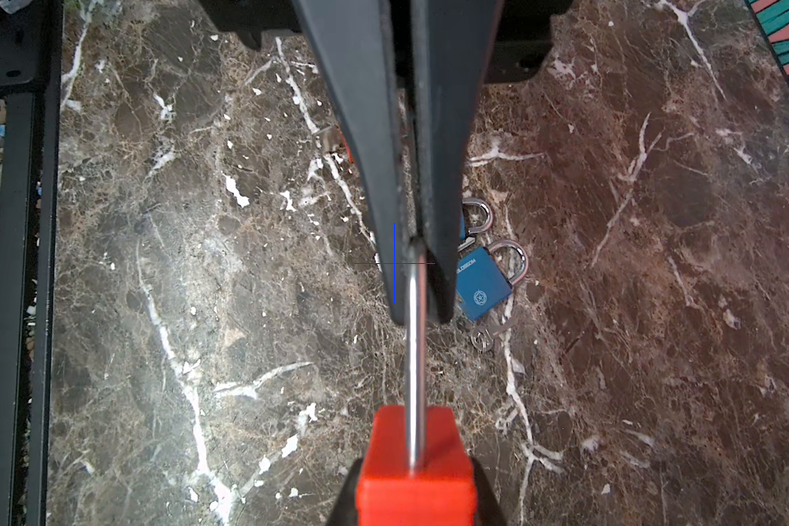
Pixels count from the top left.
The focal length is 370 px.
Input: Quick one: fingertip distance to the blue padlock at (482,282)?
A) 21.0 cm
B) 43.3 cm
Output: A) 21.0 cm
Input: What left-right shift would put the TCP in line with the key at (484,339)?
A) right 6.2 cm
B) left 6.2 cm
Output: A) right 6.2 cm
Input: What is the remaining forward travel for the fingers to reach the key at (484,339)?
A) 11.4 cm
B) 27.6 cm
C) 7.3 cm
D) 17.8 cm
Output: D) 17.8 cm
